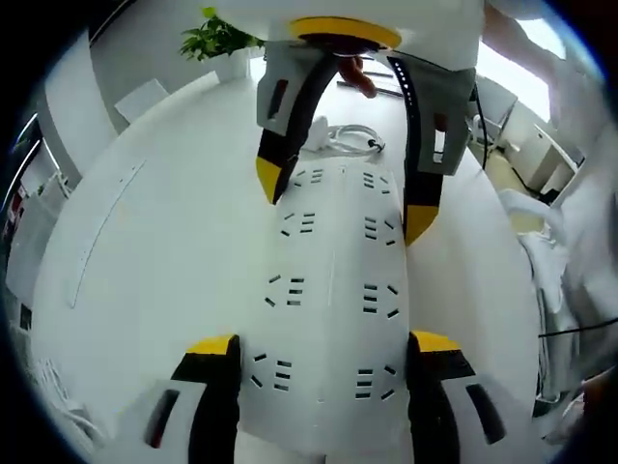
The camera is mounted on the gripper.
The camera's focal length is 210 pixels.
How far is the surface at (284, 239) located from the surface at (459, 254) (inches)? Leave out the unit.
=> 5.8
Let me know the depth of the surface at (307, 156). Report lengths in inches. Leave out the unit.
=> 8.6
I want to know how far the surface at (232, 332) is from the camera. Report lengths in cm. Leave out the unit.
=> 12.3
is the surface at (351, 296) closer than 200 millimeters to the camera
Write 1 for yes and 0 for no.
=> 1
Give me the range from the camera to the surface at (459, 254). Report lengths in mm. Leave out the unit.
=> 149
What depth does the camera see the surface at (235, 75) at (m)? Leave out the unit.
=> 0.510
